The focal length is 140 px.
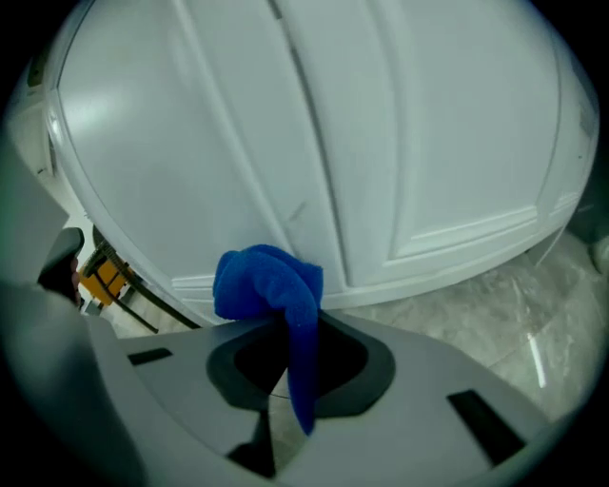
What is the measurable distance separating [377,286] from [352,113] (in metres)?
0.15

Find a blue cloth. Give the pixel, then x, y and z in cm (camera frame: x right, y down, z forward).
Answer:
(271, 290), at (-2.2, 3.4, 9.1)

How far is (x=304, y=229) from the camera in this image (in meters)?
0.10

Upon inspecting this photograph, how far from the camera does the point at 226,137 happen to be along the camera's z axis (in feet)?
0.20

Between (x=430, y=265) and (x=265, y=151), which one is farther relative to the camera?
(x=430, y=265)

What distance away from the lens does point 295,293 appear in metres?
0.09

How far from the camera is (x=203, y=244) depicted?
0.403 feet

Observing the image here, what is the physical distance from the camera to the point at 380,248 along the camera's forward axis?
0.11 metres

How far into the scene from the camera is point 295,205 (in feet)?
0.28

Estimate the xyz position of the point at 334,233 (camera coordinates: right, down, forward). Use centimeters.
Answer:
(2.1, -0.5, 9.9)

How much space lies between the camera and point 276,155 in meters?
0.07

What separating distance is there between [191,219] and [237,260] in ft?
0.19

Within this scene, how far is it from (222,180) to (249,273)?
2.53 inches

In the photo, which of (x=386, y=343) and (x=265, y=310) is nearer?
(x=386, y=343)

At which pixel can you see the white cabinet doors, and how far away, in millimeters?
(314, 142), 62 millimeters

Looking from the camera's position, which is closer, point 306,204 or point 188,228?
point 306,204

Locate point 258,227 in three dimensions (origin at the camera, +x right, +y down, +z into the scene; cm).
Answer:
(-3.4, -0.9, 10.3)

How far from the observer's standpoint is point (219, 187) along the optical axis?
0.08 metres
